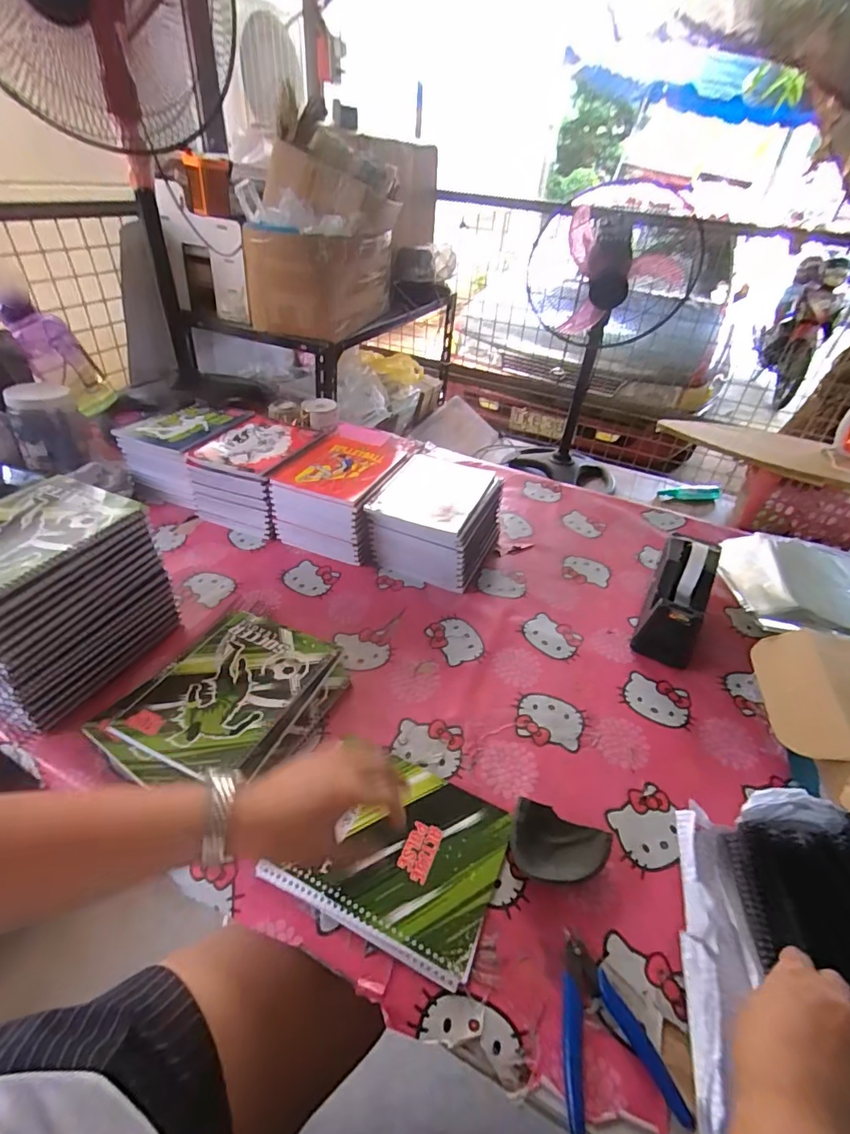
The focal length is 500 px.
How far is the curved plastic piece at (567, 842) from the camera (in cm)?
47.5
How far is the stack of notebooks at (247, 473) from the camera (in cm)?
89.2
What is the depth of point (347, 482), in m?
0.794
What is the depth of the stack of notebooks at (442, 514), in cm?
81.1
